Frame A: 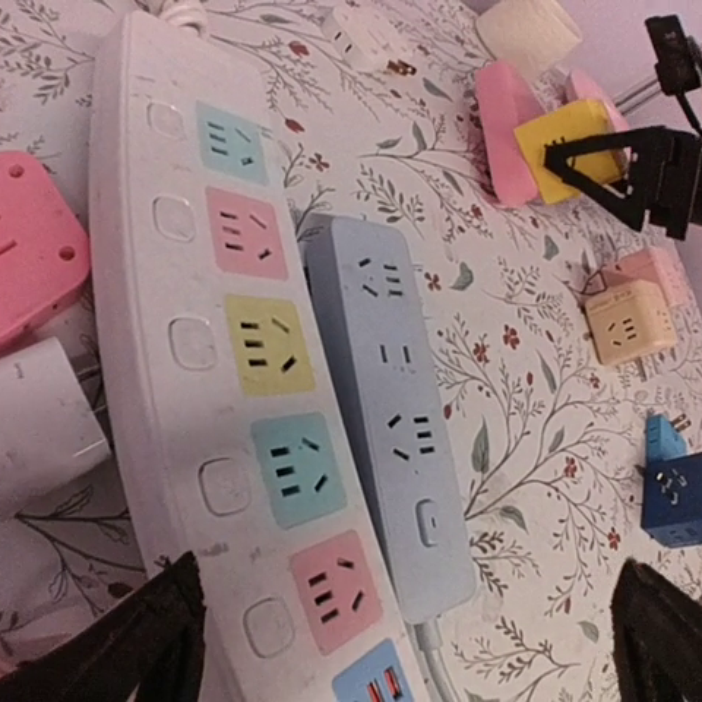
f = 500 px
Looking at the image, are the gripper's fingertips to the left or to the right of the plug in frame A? Right
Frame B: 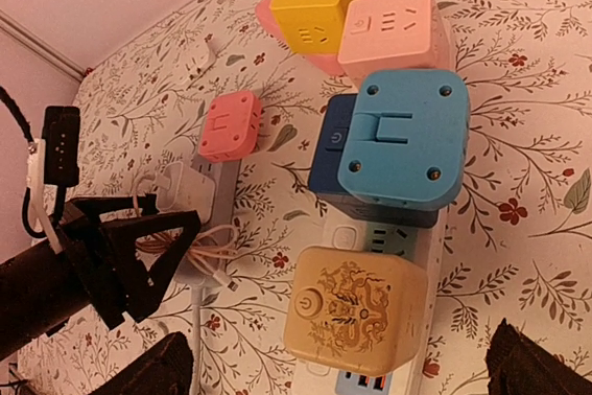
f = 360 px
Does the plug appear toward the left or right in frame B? Right
